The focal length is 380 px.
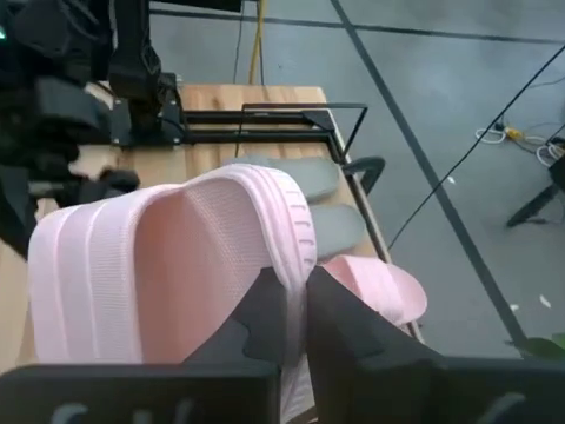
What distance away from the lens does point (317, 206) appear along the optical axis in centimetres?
62.9

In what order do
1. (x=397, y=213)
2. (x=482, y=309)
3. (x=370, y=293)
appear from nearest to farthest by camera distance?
(x=370, y=293) < (x=482, y=309) < (x=397, y=213)

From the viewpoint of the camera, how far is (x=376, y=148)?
2.09m

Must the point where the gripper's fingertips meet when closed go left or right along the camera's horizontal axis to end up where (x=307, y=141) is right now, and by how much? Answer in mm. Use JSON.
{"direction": "right", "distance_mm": 48}

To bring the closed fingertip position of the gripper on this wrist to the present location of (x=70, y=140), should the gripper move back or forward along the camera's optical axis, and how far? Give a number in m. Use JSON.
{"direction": "forward", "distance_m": 0.196}

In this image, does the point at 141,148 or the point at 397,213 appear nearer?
the point at 141,148

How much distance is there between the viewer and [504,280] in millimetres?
1726

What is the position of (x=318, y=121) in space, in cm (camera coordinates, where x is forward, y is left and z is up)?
(81.2, -7.4, 19.0)

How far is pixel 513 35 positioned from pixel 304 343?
153.09 inches

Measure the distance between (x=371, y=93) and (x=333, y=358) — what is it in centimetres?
249.1

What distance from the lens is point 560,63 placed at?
10.018 ft

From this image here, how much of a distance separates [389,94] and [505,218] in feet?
3.24

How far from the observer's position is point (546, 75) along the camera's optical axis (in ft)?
9.49

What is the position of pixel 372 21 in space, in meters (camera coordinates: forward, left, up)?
(2.938, -0.679, 1.443)

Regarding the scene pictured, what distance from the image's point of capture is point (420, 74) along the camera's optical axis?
102.63 inches

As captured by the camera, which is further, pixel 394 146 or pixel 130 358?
pixel 394 146

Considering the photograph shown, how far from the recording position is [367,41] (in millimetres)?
2751

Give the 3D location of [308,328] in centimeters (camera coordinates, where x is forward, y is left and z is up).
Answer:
(9.0, -0.6, -2.7)

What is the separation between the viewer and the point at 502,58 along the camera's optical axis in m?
2.93

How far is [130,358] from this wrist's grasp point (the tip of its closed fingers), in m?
0.06

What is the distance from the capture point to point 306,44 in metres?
2.60

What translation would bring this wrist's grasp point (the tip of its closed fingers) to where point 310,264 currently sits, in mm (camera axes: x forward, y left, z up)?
(-7, -4, 5)

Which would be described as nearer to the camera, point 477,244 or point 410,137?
point 477,244

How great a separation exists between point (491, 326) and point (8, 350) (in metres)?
1.66

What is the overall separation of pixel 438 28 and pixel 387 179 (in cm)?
179.7

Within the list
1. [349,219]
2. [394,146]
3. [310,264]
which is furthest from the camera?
[394,146]

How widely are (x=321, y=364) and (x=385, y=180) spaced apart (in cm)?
195.4
